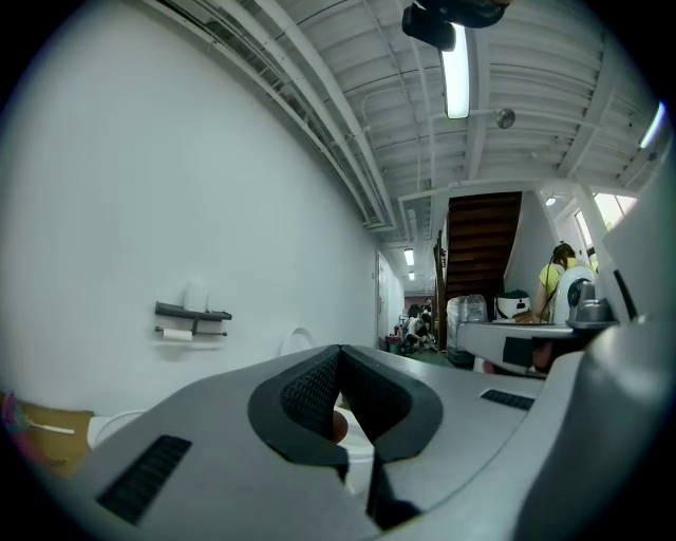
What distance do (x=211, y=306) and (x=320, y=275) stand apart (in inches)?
37.09

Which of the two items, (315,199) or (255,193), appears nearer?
(255,193)

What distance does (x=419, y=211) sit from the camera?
8.976 ft

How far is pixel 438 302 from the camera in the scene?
11.167ft

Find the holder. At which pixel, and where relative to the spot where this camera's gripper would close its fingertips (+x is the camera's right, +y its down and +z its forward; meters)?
(194, 316), offset (-0.554, 0.124, 0.366)

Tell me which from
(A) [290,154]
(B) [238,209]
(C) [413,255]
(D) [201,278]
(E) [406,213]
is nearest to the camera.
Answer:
(D) [201,278]

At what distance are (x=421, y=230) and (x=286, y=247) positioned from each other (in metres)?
3.292

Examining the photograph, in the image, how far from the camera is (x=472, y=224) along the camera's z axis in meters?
2.312

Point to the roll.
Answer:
[177,333]

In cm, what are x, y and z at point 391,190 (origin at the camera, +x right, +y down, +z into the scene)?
(86.1, -127.9, 233.9)

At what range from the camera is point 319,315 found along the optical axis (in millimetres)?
1369

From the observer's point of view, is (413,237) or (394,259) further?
(394,259)

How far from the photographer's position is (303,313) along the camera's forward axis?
118.8 centimetres

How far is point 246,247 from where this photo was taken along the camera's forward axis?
2.649ft

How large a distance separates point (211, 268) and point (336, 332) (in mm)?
1302

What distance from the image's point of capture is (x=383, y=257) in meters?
3.885

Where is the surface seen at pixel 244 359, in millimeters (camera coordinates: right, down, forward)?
(-491, 474, 706)

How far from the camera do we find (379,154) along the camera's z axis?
173.6cm

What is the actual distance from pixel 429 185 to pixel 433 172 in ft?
1.777
